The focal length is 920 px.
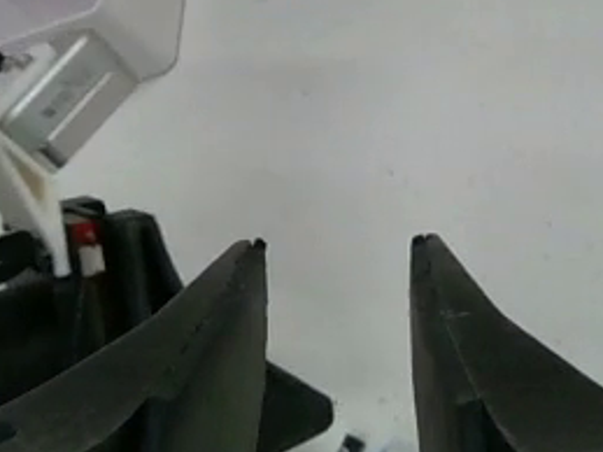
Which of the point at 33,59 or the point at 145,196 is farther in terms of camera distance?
the point at 145,196

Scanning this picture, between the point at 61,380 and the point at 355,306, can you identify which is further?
the point at 355,306

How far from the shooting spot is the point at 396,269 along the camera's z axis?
435 millimetres

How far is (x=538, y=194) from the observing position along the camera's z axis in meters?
0.411

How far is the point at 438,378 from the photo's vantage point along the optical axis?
0.294ft

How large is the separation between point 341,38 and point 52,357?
0.277 m

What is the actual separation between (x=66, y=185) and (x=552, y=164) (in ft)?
0.999

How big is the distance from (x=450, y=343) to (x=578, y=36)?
14.50 inches

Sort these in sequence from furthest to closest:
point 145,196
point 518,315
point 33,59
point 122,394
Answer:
point 145,196 → point 518,315 → point 33,59 → point 122,394

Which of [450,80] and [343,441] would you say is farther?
[450,80]

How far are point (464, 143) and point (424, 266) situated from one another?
0.321 m

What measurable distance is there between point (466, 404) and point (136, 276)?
221 mm

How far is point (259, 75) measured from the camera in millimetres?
527

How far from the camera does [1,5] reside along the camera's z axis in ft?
1.844

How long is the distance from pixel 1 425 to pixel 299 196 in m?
0.401

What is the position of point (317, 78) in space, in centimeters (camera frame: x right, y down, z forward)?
(0.9, -8.2, 50.4)

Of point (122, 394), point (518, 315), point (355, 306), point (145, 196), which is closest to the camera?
point (122, 394)

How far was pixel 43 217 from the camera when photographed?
0.280m

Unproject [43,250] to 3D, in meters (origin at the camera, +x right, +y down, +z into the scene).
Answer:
(-0.079, 0.007, 0.291)

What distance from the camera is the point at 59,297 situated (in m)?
0.283

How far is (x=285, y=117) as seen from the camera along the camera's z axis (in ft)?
1.660

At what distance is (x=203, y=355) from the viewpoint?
3.83 inches

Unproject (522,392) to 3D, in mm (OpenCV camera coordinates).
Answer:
(20, 15, 84)
